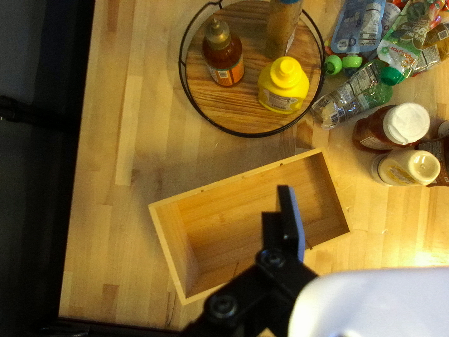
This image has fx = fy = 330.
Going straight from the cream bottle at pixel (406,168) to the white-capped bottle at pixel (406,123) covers 6.2cm.
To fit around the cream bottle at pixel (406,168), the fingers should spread 5.3cm.
